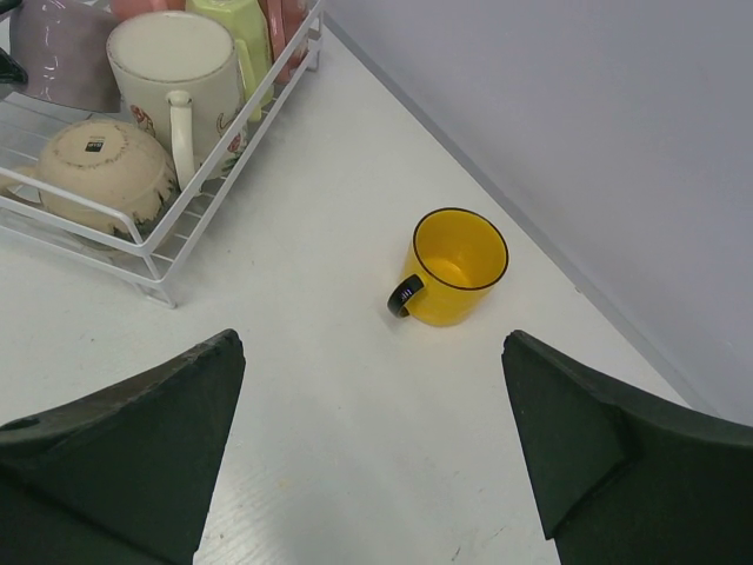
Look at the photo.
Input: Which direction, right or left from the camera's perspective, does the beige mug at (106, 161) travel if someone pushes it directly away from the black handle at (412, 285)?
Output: left
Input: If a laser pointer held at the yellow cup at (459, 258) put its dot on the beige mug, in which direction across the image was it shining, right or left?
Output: left
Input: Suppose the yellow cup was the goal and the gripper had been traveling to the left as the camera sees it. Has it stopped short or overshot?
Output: overshot
